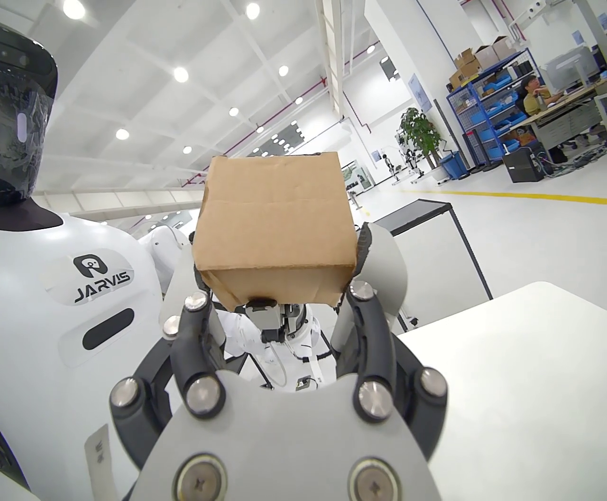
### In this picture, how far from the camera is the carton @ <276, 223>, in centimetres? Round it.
The carton @ <276, 223> sits about 11 cm away.

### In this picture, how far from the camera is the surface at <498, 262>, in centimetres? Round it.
The surface at <498, 262> sits about 180 cm away.

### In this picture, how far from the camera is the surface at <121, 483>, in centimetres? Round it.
The surface at <121, 483> sits about 25 cm away.

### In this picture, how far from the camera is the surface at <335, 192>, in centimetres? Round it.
The surface at <335, 192> sits about 11 cm away.

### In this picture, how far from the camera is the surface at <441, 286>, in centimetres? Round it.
The surface at <441, 286> sits about 94 cm away.

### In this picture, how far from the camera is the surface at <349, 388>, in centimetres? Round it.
The surface at <349, 388> sits about 6 cm away.

